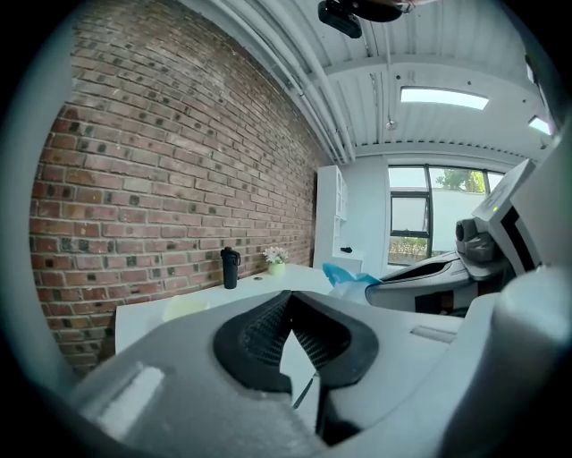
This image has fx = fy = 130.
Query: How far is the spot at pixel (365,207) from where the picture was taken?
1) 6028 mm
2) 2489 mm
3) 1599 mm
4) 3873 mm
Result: 2
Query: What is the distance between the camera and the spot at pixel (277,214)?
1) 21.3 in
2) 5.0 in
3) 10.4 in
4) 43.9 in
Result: 4
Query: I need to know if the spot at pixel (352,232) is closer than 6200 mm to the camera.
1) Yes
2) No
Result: 1
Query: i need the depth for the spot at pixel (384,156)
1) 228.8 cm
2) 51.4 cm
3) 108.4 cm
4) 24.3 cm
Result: 1
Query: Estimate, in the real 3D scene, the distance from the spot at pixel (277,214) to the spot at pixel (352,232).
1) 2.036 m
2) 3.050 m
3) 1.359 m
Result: 1
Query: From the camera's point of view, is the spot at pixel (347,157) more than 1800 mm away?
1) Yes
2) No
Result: 1
